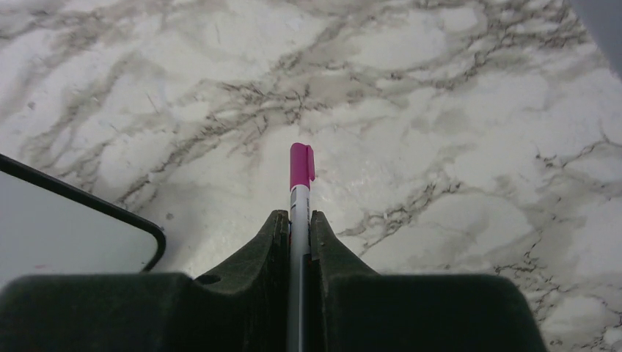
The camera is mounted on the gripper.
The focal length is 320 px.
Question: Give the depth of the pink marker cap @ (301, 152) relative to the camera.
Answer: ~7.0 in

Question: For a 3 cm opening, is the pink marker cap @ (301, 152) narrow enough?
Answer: Yes

